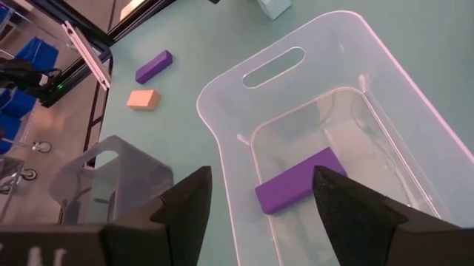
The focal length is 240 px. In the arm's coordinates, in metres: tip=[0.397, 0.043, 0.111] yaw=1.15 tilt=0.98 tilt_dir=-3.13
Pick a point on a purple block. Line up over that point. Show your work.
Purple block: pixel (303, 179)
Where the gripper would land: (326, 213)
Gap right in the picture ≈ -0.010 m
Gap up in the picture ≈ 0.024 m
Picture right, in the arm's axes = (cos(yaw), sin(yaw)) = (cos(1.15), sin(1.15)) = (0.408, 0.913)
Picture up, in the arm's axes = (-sin(yaw), cos(yaw)) = (-0.913, 0.408)
Move = gap right × picture right + gap up × picture up = -0.010 × (0.408, 0.913) + 0.024 × (-0.913, 0.408) = (-0.026, 0.001) m
New position = tip + move = (0.397, 0.043) + (-0.026, 0.001) = (0.371, 0.044) m
Length of the move = √((-0.026)² + 0.001²) = 0.026 m
Lined up before the move (within 0.02 m)? 0.026 ≥ 0.02, so no
